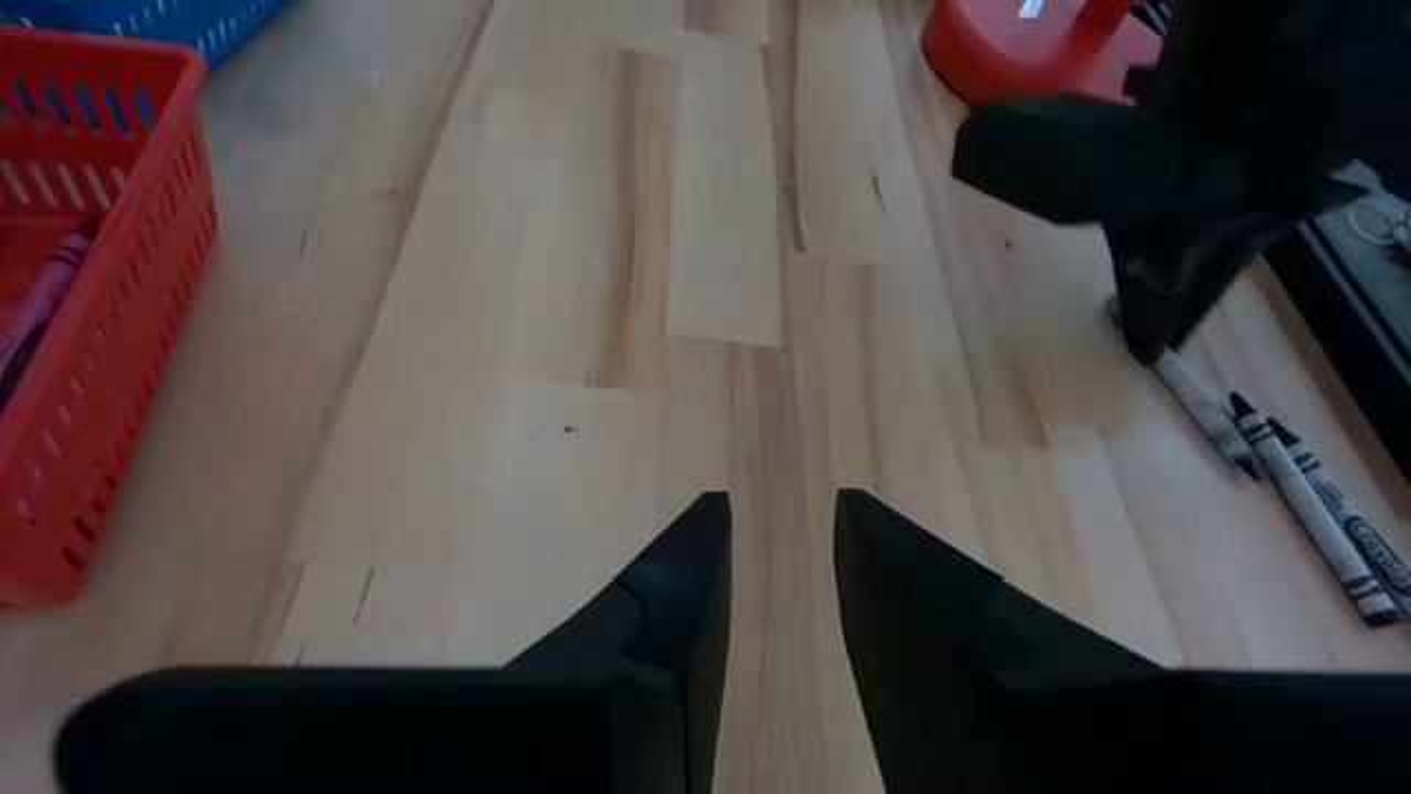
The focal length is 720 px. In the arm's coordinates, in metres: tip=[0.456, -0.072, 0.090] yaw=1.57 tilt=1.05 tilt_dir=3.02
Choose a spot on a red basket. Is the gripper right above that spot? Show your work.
Red basket: pixel (100, 113)
Spot straight below the gripper: (679, 699)
Error right in the picture ≈ -0.180 m
Error up in the picture ≈ 0.135 m
Picture right, in the arm's axes = (cos(yaw), sin(yaw)) = (cos(1.57), sin(1.57)) = (0.001, 1.000)
Picture up, in the arm's axes = (-sin(yaw), cos(yaw)) = (-1.000, 0.001)
Move = error right · picture right + error up · picture up = -0.180 · (0.001, 1.000) + 0.135 · (-1.000, 0.001) = (-0.135, -0.180) m
New position = tip + move = (0.456, -0.072) + (-0.135, -0.180) = (0.321, -0.252) m
Distance to move = √((-0.135)² + (-0.180)²) = 0.225 m
Lined up (within 0.02 m)? 0.225 ≥ 0.02, so no
